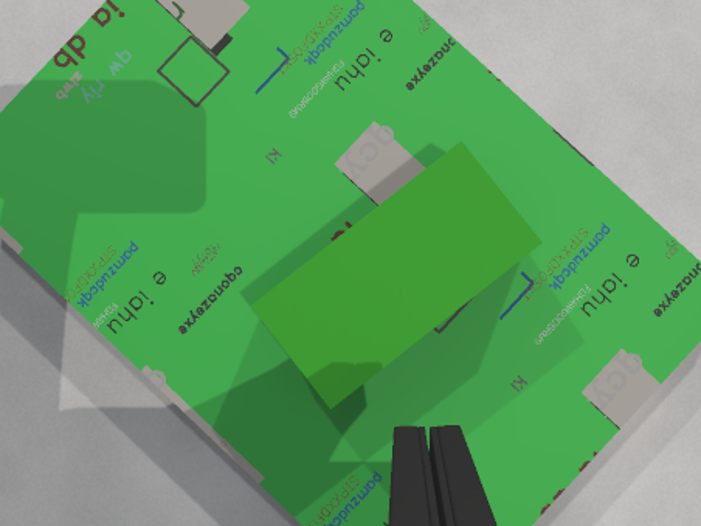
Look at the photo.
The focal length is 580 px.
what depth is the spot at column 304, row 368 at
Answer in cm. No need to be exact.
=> around 14 cm
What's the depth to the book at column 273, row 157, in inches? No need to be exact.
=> around 6 in
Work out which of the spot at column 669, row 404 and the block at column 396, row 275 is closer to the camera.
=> the block at column 396, row 275
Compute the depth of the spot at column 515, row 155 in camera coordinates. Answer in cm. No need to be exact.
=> around 16 cm
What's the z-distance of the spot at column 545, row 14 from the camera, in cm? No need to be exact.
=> around 17 cm
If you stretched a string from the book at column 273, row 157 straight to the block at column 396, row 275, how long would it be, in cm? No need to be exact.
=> around 5 cm
